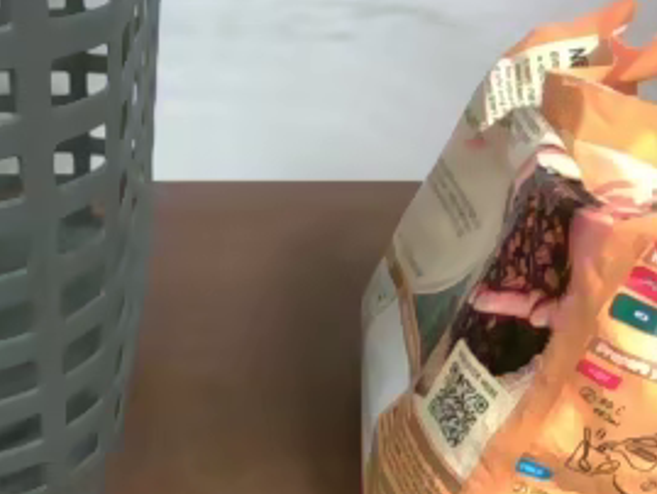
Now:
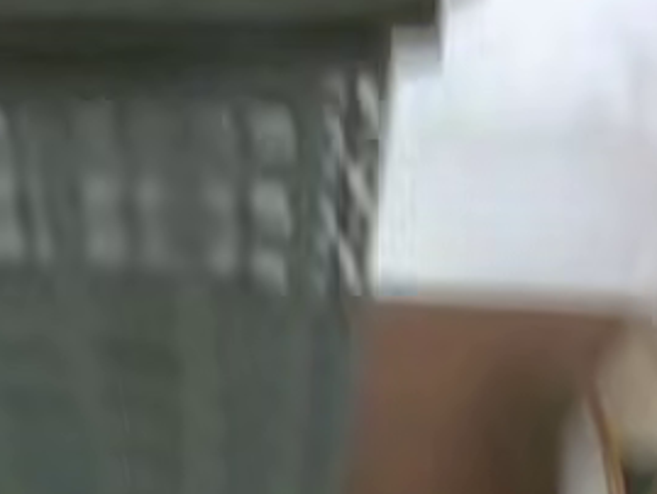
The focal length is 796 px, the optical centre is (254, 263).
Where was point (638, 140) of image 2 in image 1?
[428, 12]
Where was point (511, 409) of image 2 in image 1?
[317, 286]
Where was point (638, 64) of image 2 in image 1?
out of view
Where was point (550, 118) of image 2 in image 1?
out of view
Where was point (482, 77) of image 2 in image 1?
out of view
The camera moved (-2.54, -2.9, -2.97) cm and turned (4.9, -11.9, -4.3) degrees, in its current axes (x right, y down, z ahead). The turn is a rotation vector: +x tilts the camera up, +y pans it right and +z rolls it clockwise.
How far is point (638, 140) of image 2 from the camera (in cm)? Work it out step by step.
Same point in image 1: (428, 12)
Lens distortion: small
With the camera's turn undone = (428, 12) rotated by (-4.9, 11.9, 4.3) degrees = (623, 91)
Disparity in y = 91 - 140 = -49 px
Pixels from centre = 91 - 263 = -172 px
Depth = (focal length * move down - pixels from centre * move ahead) / disparity = (796 * (-2.9) - (-172) * (-2.97)) / (-49) = (-2308.4 - 510.84) / (-49) = -2819.24 / (-49) = 57.5 cm
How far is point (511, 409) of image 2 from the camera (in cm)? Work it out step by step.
Same point in image 1: (317, 286)
Lens distortion: small
With the camera's turn undone = (317, 286) rotated by (-4.9, 11.9, 4.3) degrees = (485, 368)
Disparity in y = 368 - 409 = -41 px
Pixels from centre = 368 - 263 = 105 px
Depth = (focal length * move down - pixels from centre * move ahead) / disparity = (796 * (-2.9) - 105 * (-2.97)) / (-41) = (-2308.4 - (-311.85)) / (-41) = -1996.55 / (-41) = 48.7 cm
